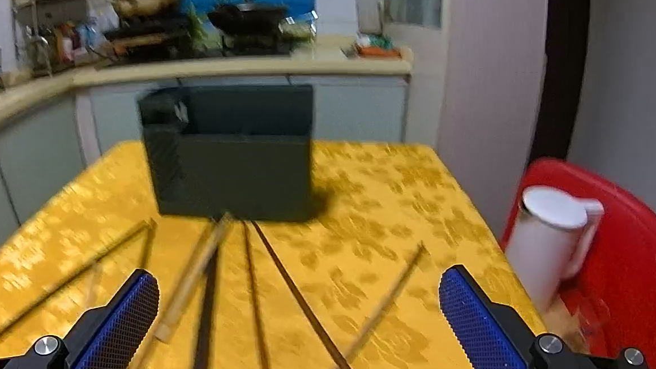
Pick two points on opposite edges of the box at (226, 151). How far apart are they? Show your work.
Actual size ≈ 15.3 cm
Edge pixels: (225, 86), (227, 211)
Size in pixels = √((227 − 225)² + (211 − 86)²) = 125 px
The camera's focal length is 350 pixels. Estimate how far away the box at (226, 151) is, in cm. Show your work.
Depth = focal length × actual size ÷ size in pixels = 350 × 15.3 ÷ 125 = 42.8 cm
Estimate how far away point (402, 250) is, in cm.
37.9
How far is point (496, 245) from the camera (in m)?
0.376
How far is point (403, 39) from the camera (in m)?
1.105
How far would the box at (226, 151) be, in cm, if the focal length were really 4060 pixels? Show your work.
Depth = focal length × actual size ÷ size in pixels = 4060 × 15.3 ÷ 125 = 496.9 cm
